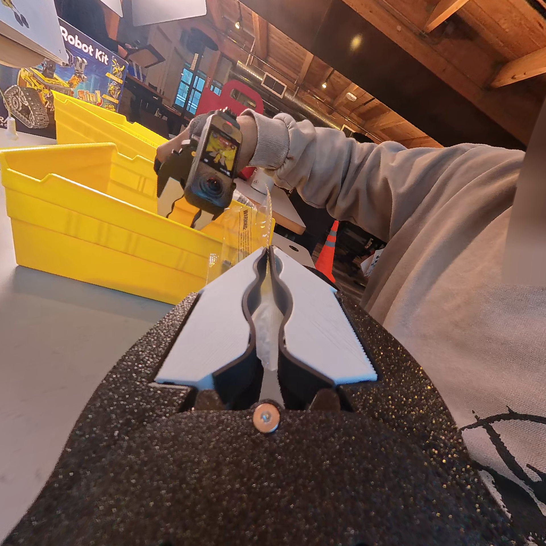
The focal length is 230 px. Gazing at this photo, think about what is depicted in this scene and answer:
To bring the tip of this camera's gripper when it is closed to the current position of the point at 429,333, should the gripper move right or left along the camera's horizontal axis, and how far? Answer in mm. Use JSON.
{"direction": "right", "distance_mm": 180}

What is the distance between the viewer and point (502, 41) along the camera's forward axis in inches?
110.94

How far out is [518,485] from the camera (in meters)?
0.173

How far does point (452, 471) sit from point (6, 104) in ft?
2.453

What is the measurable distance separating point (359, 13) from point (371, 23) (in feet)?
0.610

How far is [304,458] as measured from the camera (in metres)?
0.046

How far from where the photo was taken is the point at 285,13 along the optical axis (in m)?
2.892

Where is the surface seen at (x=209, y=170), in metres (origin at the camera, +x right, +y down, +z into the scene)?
(-0.065, -0.105, 0.234)

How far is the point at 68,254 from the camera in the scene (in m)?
0.206

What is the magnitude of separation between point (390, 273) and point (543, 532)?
0.910ft

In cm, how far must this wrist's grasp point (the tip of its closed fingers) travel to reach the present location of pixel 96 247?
16.9

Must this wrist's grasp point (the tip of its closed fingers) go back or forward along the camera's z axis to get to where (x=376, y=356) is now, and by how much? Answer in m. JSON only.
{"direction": "back", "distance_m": 0.082}

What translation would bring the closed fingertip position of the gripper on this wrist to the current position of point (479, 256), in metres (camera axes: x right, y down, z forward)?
(0.229, -0.004, 0.102)

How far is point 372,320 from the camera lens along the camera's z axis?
8.3 centimetres

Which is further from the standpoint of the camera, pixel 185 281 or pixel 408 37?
pixel 408 37

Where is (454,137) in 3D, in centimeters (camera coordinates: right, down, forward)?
(277.1, -207.1, 350.1)

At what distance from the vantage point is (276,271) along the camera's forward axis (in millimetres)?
116

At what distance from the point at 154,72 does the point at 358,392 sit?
5784mm

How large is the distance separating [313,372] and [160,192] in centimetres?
32.5

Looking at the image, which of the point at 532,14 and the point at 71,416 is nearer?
the point at 71,416

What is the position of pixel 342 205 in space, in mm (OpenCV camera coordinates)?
(138, -135, 456)

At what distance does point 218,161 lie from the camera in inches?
9.52

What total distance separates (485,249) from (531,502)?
21.6 centimetres

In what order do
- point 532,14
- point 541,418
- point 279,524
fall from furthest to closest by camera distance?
point 532,14 > point 541,418 > point 279,524

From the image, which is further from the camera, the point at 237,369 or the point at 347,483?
the point at 237,369

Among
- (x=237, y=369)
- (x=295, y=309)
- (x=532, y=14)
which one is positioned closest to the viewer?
(x=237, y=369)

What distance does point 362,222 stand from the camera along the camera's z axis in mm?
456
